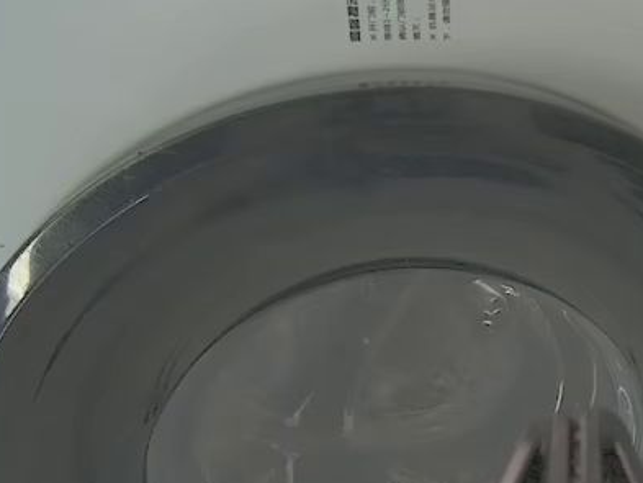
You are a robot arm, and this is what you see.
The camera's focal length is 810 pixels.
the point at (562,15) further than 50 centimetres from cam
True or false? false
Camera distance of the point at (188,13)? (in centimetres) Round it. 40 centimetres
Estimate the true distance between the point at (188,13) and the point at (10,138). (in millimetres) 100 millimetres
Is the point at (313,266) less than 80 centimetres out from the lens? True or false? true
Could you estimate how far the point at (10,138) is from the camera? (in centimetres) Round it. 42 centimetres
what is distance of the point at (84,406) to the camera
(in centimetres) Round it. 45 centimetres
